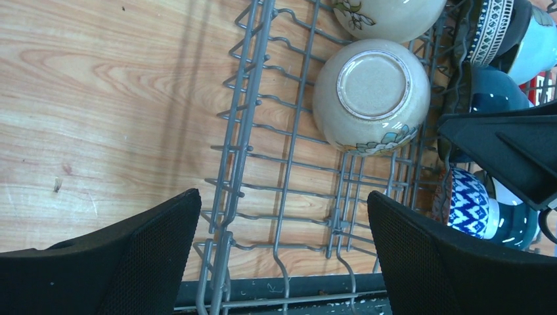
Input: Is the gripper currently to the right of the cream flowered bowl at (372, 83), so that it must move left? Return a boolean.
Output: False
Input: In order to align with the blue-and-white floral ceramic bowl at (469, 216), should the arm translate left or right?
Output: Right
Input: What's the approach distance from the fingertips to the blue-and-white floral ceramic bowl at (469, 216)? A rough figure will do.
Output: Approximately 7cm
